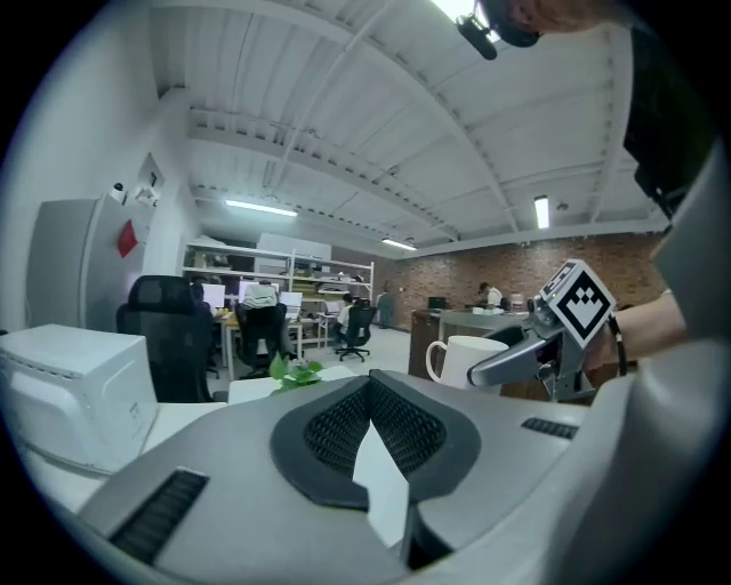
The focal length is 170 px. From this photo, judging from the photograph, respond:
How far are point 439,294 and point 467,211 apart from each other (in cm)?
228.2

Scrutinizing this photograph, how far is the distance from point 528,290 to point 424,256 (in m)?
2.91

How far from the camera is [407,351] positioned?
3526 mm

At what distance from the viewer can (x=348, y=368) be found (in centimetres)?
257.0

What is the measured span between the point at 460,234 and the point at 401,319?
10.166 feet

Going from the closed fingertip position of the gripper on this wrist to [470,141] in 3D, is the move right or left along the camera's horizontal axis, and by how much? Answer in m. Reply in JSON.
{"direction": "right", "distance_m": 0.999}

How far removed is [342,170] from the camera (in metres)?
2.08

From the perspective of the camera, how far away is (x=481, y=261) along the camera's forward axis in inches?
145.20

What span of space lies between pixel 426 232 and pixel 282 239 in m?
3.96

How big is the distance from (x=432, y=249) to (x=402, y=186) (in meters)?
2.67

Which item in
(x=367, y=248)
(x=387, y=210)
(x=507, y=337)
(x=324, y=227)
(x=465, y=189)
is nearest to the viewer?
(x=507, y=337)

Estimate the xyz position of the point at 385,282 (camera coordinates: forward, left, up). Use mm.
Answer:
(6126, -661, 232)

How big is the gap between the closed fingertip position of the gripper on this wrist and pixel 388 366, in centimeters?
292.3

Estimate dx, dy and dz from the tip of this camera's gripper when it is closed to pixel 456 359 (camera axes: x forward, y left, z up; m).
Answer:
(0.080, -0.101, -0.032)

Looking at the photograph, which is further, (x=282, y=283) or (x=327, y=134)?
(x=282, y=283)

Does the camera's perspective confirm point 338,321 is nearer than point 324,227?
Yes

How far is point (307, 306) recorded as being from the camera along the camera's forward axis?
11.829ft

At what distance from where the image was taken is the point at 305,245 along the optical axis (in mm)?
4959

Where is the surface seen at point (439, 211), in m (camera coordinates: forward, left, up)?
(3.141, -1.439, 1.545)

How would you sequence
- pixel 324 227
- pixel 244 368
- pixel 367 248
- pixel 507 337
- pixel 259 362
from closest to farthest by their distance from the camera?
pixel 507 337
pixel 259 362
pixel 244 368
pixel 324 227
pixel 367 248

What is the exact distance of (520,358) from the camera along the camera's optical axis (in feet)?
0.44

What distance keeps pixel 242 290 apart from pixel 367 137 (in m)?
2.61

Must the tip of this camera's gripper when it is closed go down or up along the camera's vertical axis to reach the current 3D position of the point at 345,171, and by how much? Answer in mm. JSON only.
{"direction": "up", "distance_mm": 1678}

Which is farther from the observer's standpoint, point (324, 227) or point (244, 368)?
point (324, 227)

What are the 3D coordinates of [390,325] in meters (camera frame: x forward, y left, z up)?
(5.762, -0.784, -1.215)

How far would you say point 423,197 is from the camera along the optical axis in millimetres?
2686

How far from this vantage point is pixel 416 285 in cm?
516.6
